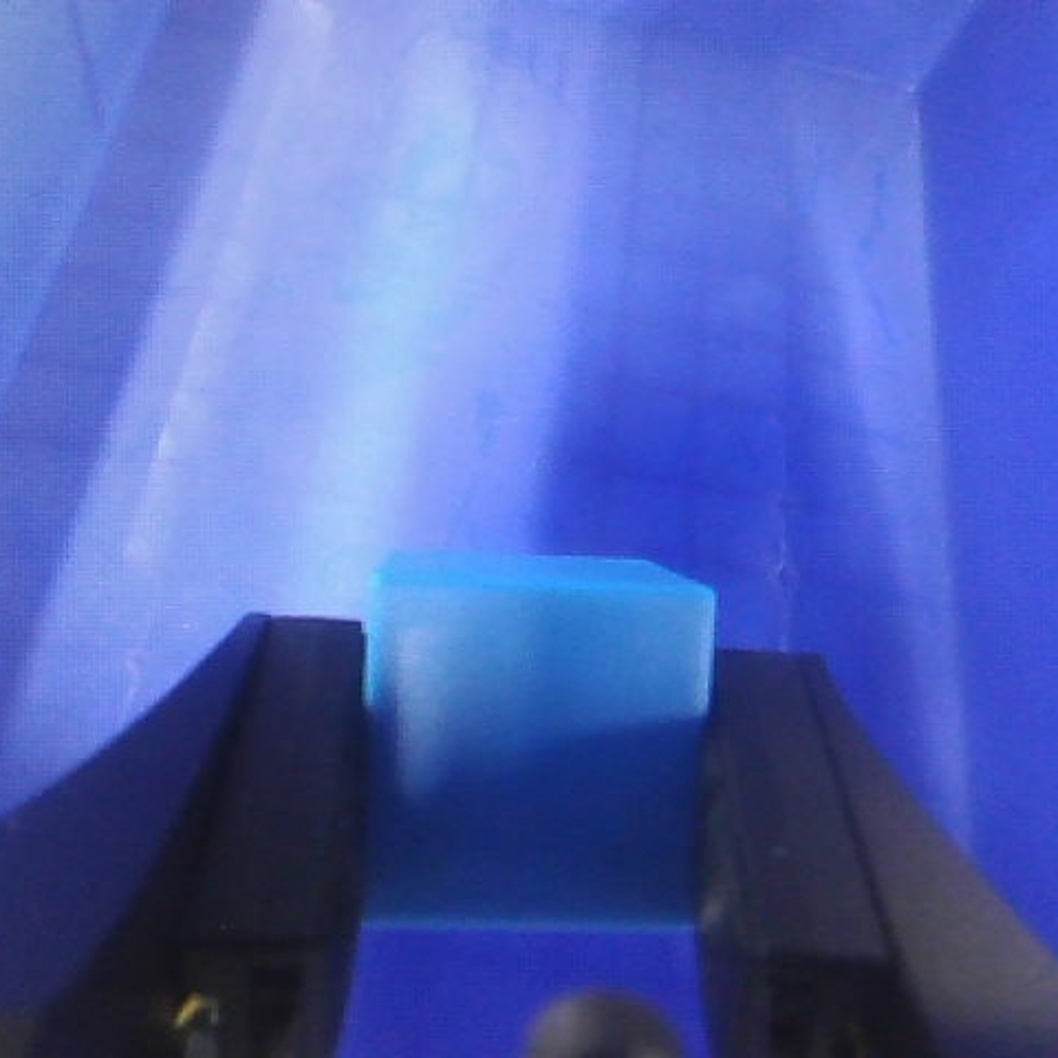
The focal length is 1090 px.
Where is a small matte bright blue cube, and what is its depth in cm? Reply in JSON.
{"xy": [536, 739], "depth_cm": 9.7}
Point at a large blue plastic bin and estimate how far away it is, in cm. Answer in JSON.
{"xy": [933, 397], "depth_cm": 39.1}
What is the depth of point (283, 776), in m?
0.084
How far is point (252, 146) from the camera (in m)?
0.391
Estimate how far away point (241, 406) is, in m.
0.344
